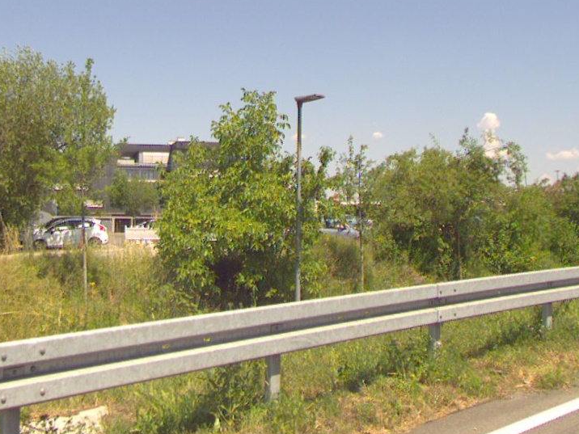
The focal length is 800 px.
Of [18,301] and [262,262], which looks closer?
[18,301]

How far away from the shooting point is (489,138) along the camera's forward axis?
25035 mm

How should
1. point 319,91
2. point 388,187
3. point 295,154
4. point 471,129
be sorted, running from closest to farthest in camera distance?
point 319,91
point 295,154
point 388,187
point 471,129

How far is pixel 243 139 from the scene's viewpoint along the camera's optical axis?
57.8 feet

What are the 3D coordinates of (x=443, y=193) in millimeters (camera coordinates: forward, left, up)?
(24331, -4331, 681)

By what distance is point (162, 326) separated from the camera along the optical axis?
15.4 m

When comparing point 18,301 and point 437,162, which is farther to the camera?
point 437,162

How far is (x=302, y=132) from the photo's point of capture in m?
17.0

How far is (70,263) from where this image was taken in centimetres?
1560

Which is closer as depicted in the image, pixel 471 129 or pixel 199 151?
pixel 199 151

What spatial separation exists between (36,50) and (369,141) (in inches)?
662

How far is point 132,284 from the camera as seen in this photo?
1593 cm

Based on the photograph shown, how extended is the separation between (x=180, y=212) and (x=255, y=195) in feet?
7.08

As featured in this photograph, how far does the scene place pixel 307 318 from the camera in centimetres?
1850

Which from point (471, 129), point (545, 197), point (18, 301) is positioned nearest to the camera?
point (18, 301)

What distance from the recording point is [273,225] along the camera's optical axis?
16629 mm

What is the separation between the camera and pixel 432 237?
24438 millimetres

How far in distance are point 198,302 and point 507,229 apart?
1333cm

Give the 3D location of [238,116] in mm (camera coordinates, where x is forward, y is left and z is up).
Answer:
(17423, 1113, 2091)

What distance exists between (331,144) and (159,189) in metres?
3.67

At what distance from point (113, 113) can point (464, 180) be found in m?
15.3

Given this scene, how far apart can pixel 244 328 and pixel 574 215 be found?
1927cm

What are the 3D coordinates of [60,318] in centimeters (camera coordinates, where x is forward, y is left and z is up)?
(1413, 413, -177)
